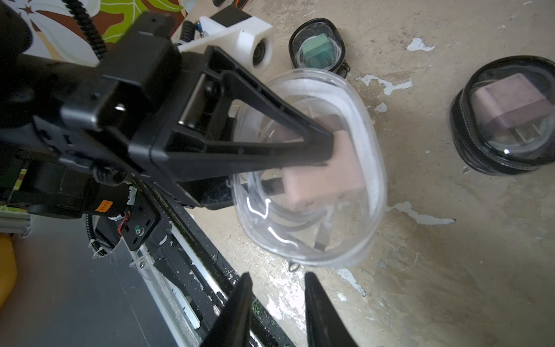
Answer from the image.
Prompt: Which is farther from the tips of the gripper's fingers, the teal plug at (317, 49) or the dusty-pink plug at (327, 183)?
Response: The teal plug

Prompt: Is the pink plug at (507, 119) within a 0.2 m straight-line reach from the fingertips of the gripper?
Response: No

